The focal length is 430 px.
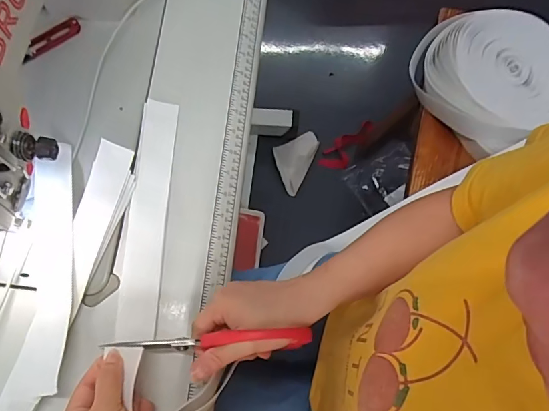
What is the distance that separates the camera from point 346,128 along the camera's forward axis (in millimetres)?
1435

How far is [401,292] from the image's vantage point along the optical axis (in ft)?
1.070

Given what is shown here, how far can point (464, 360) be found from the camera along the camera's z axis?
0.268 metres

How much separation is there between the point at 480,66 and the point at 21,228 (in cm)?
78.1

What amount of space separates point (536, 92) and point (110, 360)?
798mm

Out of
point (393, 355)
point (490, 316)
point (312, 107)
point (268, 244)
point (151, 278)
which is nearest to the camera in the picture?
point (490, 316)

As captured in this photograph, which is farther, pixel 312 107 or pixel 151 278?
pixel 312 107

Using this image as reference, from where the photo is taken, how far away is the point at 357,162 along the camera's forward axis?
49.42 inches

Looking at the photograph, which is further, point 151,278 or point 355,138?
point 355,138

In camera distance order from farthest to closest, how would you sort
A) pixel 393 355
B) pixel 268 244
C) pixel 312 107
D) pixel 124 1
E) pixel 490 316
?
pixel 312 107, pixel 268 244, pixel 124 1, pixel 393 355, pixel 490 316

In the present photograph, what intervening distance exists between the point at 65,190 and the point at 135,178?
2.88 inches

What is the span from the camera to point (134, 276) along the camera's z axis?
1.401 feet

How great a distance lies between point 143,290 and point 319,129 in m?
1.070

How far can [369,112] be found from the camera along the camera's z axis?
4.628 ft

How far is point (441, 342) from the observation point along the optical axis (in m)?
0.282

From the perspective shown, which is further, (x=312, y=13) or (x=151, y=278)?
(x=312, y=13)

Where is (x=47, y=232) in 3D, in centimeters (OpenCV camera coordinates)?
(-23.4, 2.8, 42.8)

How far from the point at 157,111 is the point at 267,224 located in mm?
722

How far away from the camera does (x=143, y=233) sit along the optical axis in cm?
43.8

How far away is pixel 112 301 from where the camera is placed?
418mm

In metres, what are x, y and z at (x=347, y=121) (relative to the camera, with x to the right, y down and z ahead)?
(0.231, -0.263, 1.424)

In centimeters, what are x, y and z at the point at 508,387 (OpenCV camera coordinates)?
(12.8, 10.0, 23.3)

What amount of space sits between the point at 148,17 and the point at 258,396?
19.08 inches
